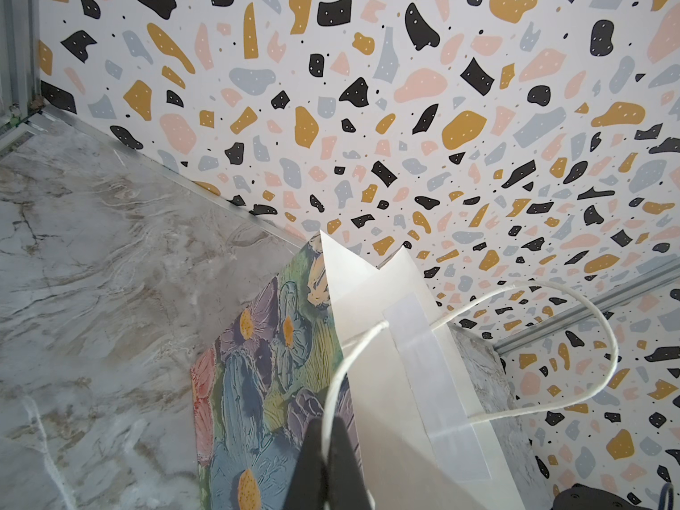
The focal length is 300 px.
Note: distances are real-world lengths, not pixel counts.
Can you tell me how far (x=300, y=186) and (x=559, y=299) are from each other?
0.705 m

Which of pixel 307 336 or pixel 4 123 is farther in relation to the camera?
pixel 4 123

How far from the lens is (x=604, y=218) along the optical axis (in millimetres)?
612

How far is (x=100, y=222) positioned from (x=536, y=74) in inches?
24.26

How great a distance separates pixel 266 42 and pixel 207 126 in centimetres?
14.6

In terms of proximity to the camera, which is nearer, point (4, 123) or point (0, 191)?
point (0, 191)

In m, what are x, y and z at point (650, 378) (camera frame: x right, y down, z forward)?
(0.665, 0.248, 0.672)

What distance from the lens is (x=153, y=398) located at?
312mm

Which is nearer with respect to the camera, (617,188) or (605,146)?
(605,146)

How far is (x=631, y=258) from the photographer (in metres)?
0.690

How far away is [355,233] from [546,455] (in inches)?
27.49

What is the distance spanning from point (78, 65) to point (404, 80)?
45.3 centimetres

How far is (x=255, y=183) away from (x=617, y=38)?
21.06 inches

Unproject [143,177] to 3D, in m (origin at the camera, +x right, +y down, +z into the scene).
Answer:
(-0.309, -0.113, 0.454)

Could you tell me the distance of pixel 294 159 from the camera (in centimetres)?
49.7

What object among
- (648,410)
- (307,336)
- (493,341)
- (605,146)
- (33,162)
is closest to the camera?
(307,336)

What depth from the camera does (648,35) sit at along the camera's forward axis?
41.1cm

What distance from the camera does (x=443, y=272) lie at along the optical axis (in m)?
0.713

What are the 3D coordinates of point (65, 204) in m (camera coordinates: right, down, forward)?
(-0.347, -0.060, 0.361)

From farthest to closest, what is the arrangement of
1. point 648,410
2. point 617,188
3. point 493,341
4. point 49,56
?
point 493,341
point 648,410
point 617,188
point 49,56

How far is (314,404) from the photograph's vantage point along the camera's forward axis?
163 mm

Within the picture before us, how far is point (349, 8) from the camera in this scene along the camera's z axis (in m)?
0.370

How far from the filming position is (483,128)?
1.580ft
